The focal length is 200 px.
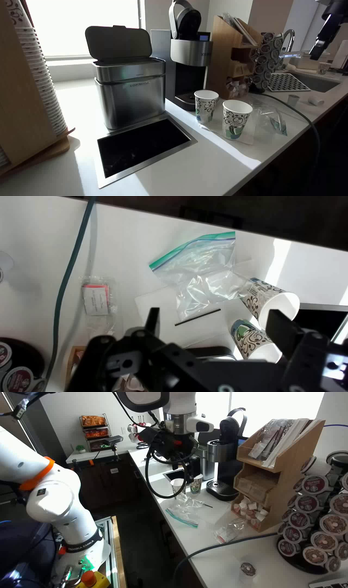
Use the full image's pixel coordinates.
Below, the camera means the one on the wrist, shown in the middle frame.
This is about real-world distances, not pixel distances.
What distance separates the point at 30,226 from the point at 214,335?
45.3cm

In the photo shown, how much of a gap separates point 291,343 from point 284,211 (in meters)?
1.421

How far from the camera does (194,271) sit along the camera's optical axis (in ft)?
1.411

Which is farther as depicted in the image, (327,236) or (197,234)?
(327,236)

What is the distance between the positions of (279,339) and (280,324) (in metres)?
0.011

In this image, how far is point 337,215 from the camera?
136.5 centimetres

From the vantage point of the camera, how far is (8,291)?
1.198 feet

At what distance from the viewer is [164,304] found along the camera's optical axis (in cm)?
45.0

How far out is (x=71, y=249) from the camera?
0.357m

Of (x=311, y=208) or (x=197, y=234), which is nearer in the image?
(x=197, y=234)

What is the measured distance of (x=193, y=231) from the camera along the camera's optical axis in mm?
390

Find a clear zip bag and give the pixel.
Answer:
(200, 269)

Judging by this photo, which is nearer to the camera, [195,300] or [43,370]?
[195,300]

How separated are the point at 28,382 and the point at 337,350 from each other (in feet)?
1.660

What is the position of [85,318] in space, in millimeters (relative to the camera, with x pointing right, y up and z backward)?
(-191, -51, -425)

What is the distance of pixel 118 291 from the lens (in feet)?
1.355

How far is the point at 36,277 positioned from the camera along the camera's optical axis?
365 millimetres

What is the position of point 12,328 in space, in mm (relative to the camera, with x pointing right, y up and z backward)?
(-327, -68, -400)
